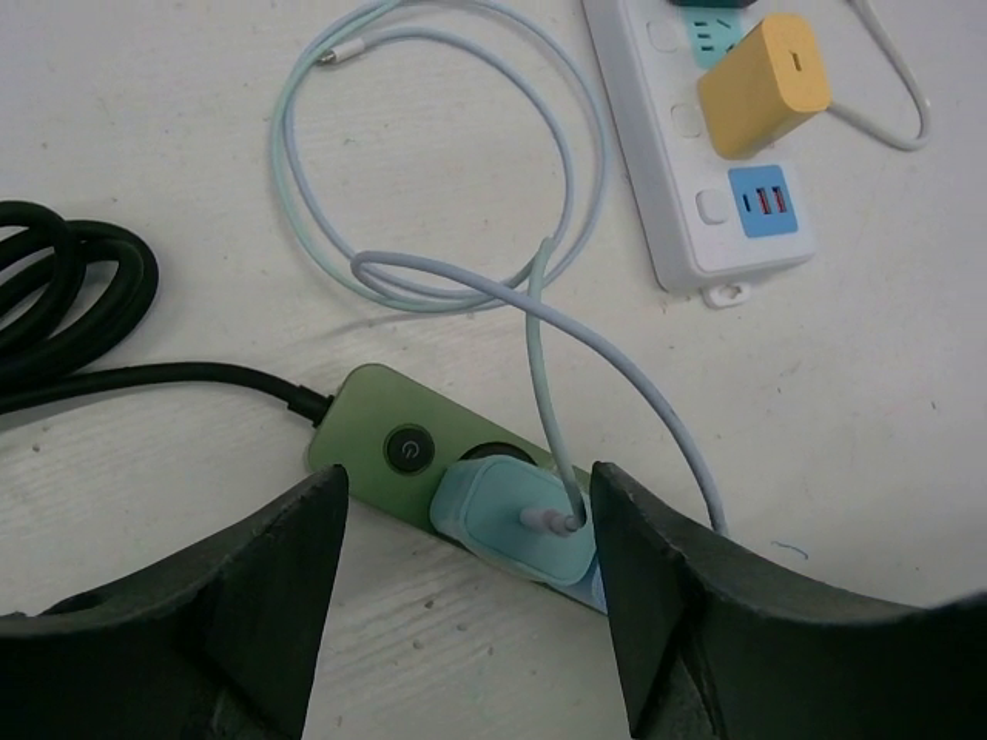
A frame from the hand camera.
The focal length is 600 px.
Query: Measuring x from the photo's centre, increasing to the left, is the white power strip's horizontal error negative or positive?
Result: negative
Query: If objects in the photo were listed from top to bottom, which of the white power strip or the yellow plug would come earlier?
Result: the yellow plug
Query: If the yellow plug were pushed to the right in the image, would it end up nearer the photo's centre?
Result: no
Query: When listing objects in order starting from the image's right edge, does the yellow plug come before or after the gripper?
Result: before
